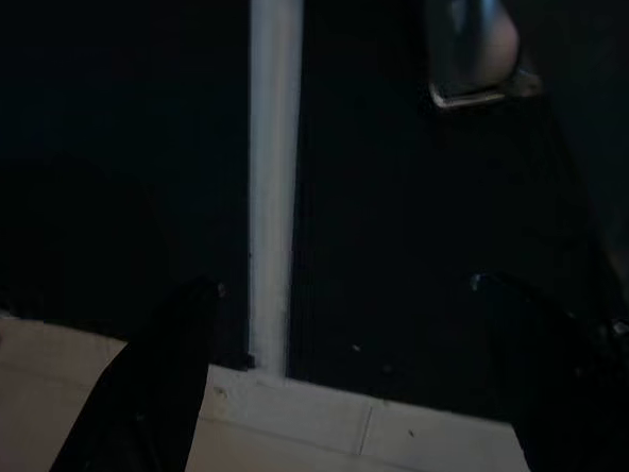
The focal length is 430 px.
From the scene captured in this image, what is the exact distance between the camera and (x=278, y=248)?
641 mm

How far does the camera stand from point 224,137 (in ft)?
1.88

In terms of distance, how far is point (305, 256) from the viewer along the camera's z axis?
634 mm

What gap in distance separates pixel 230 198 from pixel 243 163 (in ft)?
0.19

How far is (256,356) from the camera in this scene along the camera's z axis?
765 mm

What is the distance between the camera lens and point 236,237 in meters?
0.64

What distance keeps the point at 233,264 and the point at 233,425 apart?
1.355 feet

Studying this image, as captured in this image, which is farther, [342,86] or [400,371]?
[400,371]

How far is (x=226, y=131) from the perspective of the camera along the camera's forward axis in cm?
56.9

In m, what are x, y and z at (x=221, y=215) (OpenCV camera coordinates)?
(-0.134, -0.030, 0.629)

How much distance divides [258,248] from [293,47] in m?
0.28

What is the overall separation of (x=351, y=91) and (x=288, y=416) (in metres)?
0.64

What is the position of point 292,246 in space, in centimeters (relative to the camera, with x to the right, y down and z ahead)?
(-3.1, 1.4, 63.3)

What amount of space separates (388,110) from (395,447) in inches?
26.11

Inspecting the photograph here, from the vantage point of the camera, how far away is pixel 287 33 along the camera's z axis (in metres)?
0.50

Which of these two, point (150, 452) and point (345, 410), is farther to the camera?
point (345, 410)

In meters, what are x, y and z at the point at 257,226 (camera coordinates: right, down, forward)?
(-0.082, -0.014, 0.631)

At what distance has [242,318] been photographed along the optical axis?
2.378ft

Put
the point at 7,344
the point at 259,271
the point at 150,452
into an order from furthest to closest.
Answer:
1. the point at 7,344
2. the point at 259,271
3. the point at 150,452

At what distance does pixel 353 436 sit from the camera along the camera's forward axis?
2.746ft

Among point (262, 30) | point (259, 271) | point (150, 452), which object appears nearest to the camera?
point (150, 452)

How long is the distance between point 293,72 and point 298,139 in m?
0.08

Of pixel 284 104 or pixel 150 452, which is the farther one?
pixel 284 104
